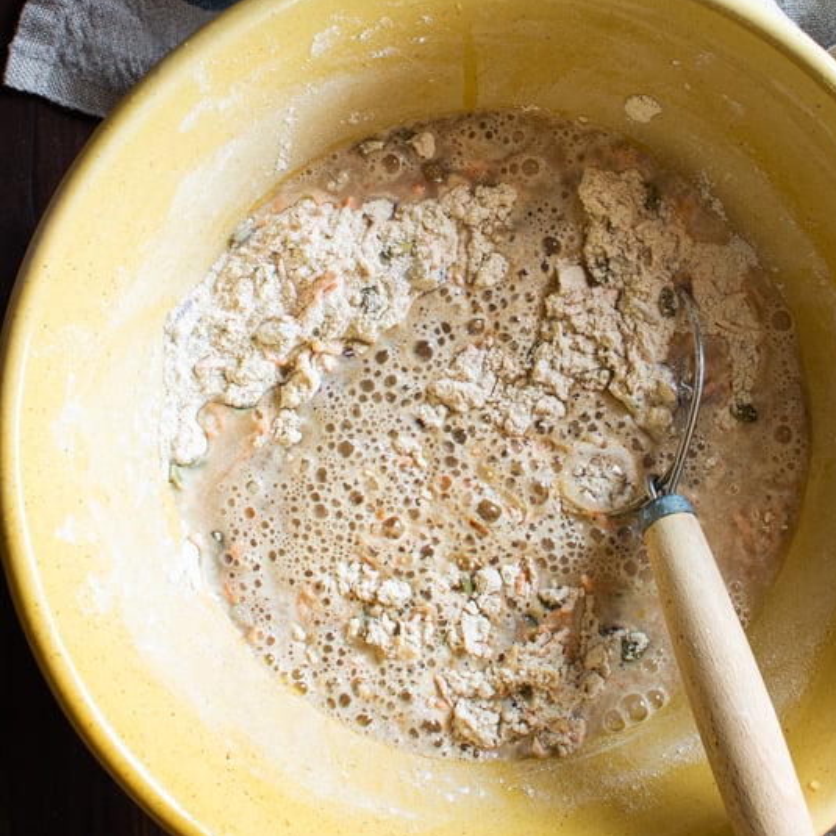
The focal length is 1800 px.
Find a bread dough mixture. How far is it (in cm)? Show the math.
Position in the image: (478, 425)
Opposite edges: (324, 707), (628, 149)
Size in pixels = sqrt((628 - 324)^2 + (707 - 149)^2) = 635 px
True size ≈ 20.5 cm
Distance = focal length * true size / size in pixels = 1800 * 20.5 / 635 = 58.1 cm
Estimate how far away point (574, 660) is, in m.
0.578
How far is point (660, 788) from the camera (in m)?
0.554
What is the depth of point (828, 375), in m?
0.585
